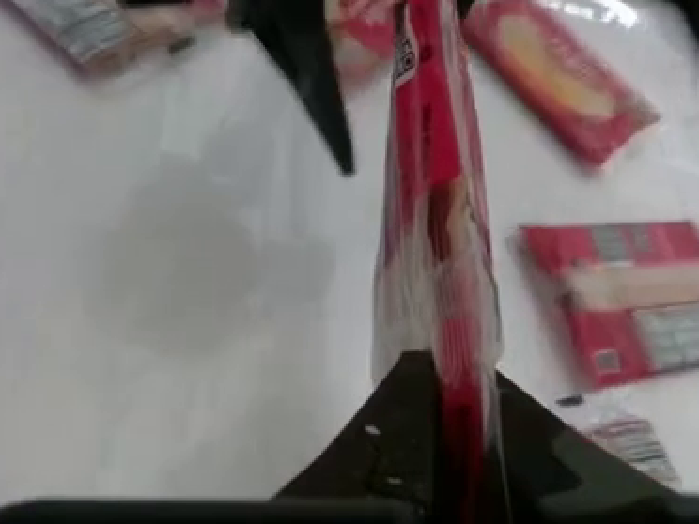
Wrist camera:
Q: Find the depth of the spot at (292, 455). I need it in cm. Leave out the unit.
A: 25.6
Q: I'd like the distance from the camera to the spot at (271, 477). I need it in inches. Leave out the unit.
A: 9.8
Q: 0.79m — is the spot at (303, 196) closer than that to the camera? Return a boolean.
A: true
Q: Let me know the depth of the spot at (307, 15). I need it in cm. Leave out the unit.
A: 21.5
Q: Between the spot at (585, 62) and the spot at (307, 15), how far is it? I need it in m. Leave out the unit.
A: 0.337
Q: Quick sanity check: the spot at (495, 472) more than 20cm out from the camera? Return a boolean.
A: false
